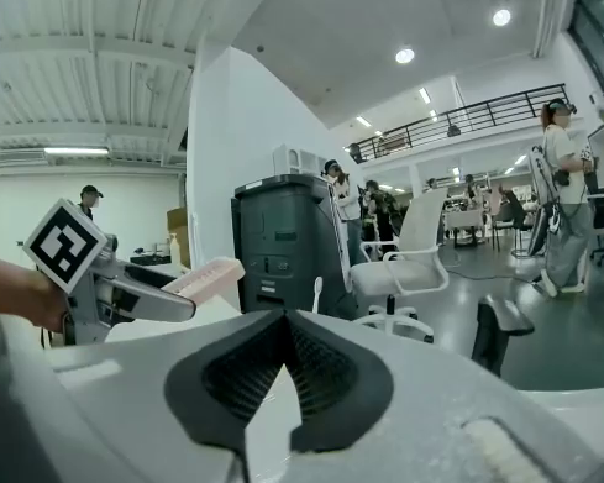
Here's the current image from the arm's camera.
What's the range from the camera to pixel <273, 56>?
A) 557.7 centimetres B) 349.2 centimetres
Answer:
B
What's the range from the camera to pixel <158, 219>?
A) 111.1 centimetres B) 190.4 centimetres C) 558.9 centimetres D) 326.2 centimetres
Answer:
D
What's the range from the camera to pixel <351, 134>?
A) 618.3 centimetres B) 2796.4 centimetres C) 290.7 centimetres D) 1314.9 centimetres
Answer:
A
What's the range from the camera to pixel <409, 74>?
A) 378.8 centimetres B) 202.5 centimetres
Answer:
A
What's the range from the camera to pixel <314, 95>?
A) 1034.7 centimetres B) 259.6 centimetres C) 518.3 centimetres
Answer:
C
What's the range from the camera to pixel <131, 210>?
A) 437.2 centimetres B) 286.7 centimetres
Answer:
B
